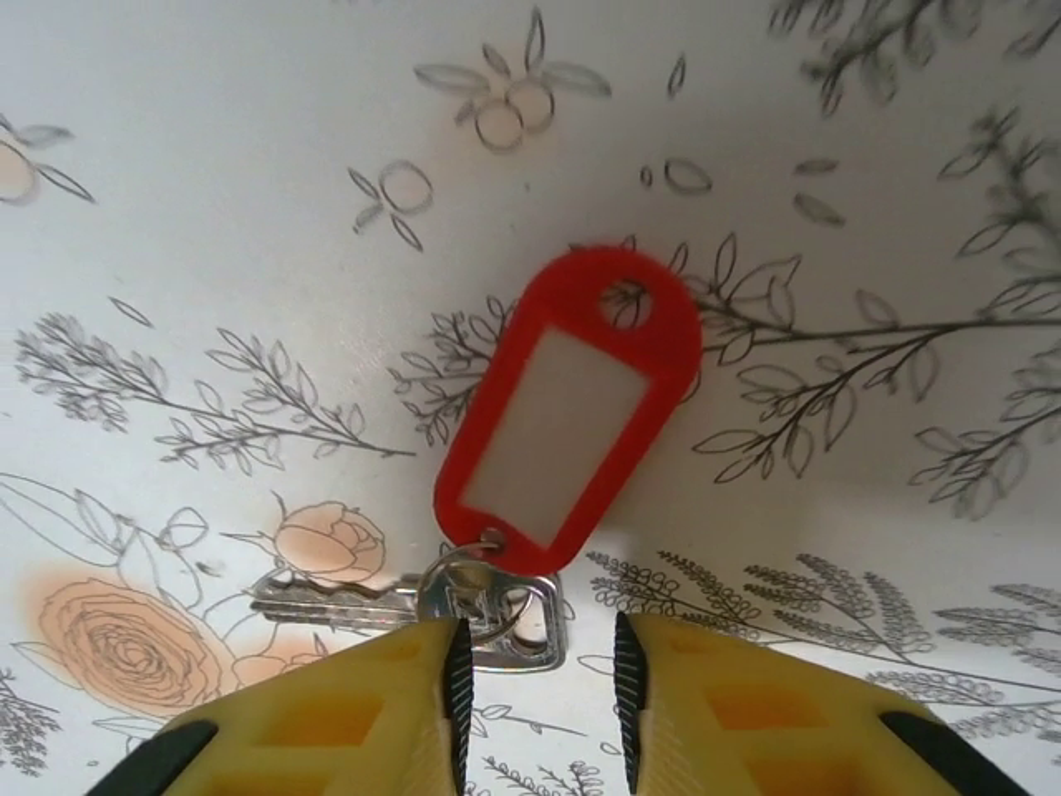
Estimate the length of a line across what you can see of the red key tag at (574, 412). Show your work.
Real size ≈ 2.2 cm
Edges: (489, 368), (645, 450)
Apparent size = √((645 − 489)² + (450 − 368)²) = 176 px
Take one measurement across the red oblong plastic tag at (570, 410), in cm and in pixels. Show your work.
Real size ≈ 2.2 cm
Edges: (489, 368), (645, 450)
Apparent size = √((645 − 489)² + (450 − 368)²) = 176 px
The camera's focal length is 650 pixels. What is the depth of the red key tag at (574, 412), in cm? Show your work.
Distance from the camera = focal length × real size / apparent size = 650 × 2.2 / 176 = 8.1 cm
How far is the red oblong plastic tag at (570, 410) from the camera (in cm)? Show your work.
Distance from the camera = focal length × real size / apparent size = 650 × 2.2 / 176 = 8.1 cm
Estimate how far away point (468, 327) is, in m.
0.08
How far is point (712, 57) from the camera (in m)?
0.06
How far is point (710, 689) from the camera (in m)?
0.07
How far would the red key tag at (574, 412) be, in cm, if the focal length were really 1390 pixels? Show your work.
Distance from the camera = focal length × real size / apparent size = 1390 × 2.2 / 176 = 17.4 cm
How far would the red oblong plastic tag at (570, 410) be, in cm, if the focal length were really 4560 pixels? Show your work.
Distance from the camera = focal length × real size / apparent size = 4560 × 2.2 / 176 = 57.0 cm
